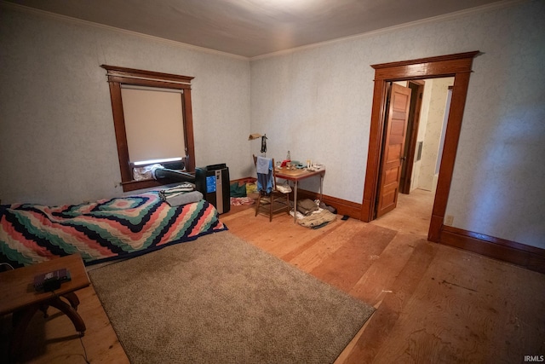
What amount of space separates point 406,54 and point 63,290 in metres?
3.97

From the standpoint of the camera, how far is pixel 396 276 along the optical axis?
2.38m

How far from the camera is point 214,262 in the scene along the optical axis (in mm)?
2553

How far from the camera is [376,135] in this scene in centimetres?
330

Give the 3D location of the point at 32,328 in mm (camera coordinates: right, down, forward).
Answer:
(-1725, 1054, 1730)

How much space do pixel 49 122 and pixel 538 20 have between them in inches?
208

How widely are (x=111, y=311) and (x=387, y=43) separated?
407 cm

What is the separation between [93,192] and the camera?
3373mm

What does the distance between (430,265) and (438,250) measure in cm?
42

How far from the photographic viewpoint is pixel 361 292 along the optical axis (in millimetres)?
2148

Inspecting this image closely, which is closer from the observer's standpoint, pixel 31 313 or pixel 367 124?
pixel 31 313

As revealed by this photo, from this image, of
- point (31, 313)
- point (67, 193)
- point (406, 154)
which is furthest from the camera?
point (406, 154)

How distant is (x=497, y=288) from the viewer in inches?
86.9

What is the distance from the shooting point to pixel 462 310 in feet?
6.40

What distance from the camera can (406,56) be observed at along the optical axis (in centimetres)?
294

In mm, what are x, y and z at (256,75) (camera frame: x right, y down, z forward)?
(-311, -2101, 4746)

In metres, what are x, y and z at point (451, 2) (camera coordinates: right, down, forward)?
(1.73, -1.73, 2.32)

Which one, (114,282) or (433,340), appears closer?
(433,340)

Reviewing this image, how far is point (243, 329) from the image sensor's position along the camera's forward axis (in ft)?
5.70

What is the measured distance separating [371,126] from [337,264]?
1.94 meters

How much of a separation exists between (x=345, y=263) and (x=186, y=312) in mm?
1621

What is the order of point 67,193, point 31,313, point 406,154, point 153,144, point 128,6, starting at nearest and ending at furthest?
1. point 31,313
2. point 128,6
3. point 67,193
4. point 153,144
5. point 406,154

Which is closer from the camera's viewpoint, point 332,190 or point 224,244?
point 224,244
